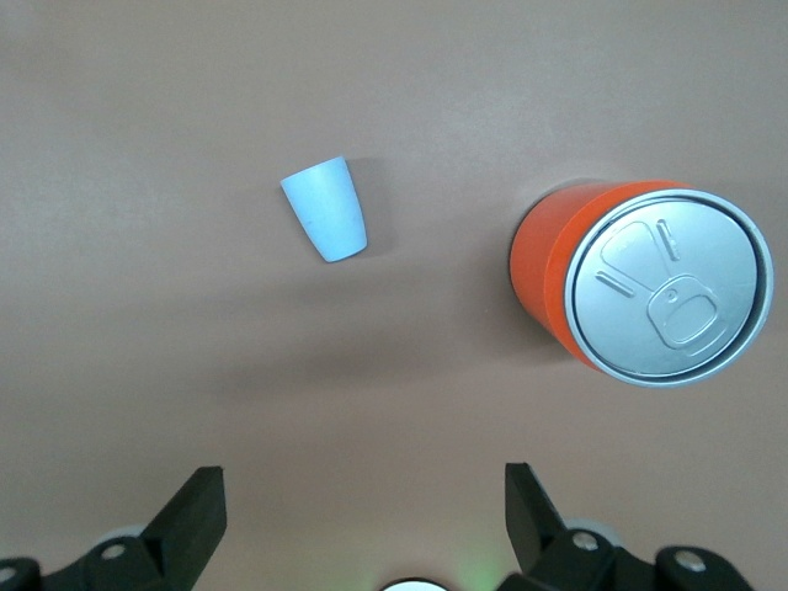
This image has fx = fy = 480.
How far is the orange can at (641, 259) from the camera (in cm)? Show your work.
Physical span ≈ 17.0 cm
Opposite edges: (641, 181), (641, 384)
Span in pixels = 384 - 181 = 203 px
Depth = focal length × physical span / span in pixels = 480 × 17.0 / 203 = 40.2 cm
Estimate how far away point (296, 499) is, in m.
0.67
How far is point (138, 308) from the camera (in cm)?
62.4
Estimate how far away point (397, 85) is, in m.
0.55
